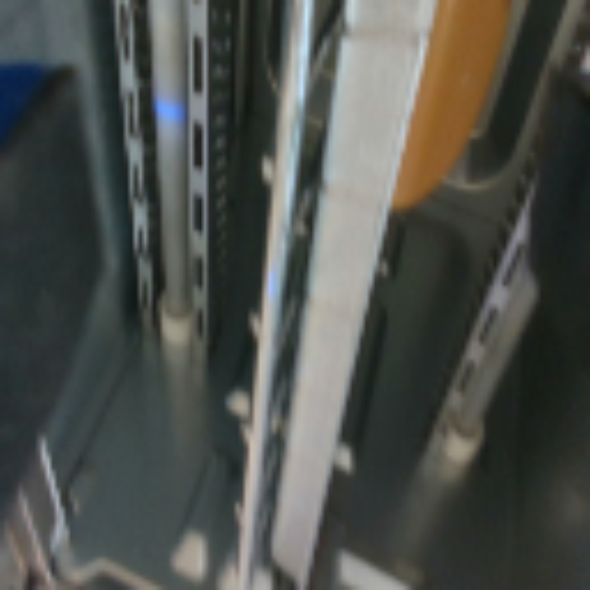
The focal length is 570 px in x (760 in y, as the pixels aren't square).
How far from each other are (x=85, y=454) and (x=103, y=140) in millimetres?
97

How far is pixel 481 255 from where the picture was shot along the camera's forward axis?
1.030 feet

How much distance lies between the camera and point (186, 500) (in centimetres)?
23.1

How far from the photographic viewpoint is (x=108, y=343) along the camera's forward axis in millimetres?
255

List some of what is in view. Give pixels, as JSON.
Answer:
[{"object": "bread", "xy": [454, 94]}]

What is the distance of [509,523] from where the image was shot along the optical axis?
243 millimetres

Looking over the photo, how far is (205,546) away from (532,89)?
0.227 meters

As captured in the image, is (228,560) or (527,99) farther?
(527,99)

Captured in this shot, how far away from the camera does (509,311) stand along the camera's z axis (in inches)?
7.82

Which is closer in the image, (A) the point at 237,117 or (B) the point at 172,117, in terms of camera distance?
(B) the point at 172,117

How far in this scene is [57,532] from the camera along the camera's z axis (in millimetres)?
221

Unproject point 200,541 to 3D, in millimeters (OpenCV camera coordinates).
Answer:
(-37, 73, 224)

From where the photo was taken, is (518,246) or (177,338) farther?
(177,338)

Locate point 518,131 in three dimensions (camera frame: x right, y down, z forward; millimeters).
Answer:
(117, -64, 302)

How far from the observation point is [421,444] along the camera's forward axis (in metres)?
0.255

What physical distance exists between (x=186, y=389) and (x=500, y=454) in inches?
5.59

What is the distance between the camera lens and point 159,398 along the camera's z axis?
0.826ft

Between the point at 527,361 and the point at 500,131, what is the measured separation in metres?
0.096
